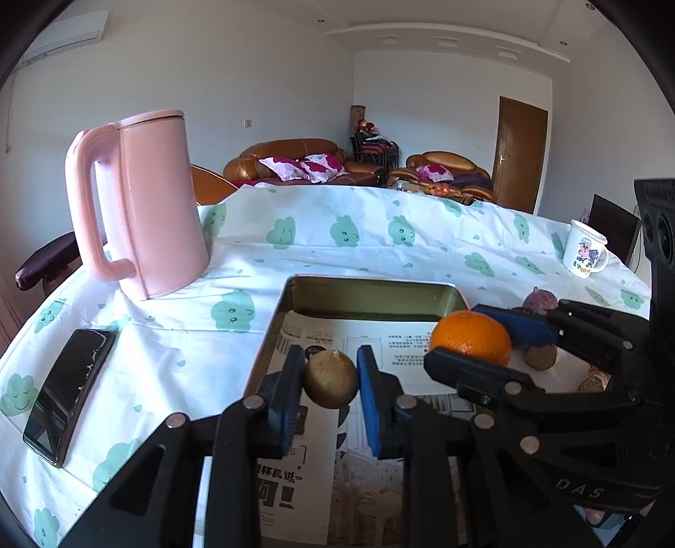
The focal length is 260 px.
<question>Length of the straight line joining the spot at (336, 230) and the spot at (463, 444)?
(A) 8.9 cm (B) 17.9 cm (C) 36.1 cm</question>
<answer>(C) 36.1 cm</answer>
<question>Length of the straight line joining the tall pink lidded kettle at (148, 202) and the small round brownish-green fruit at (331, 380)?
(A) 16.6 cm (B) 26.4 cm</question>
<answer>(B) 26.4 cm</answer>
<question>Length of the straight line joining the spot at (530, 189) and the spot at (323, 220)?
(A) 453.5 cm (B) 45.6 cm (C) 210.8 cm (D) 98.0 cm</question>
<answer>(A) 453.5 cm</answer>
